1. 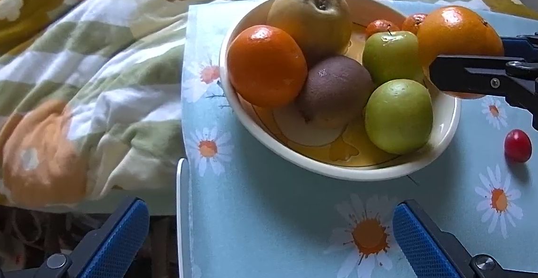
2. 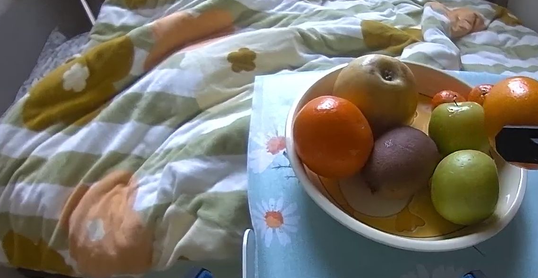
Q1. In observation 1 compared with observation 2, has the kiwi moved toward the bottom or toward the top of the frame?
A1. Toward the top.

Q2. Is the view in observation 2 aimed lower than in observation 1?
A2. No.

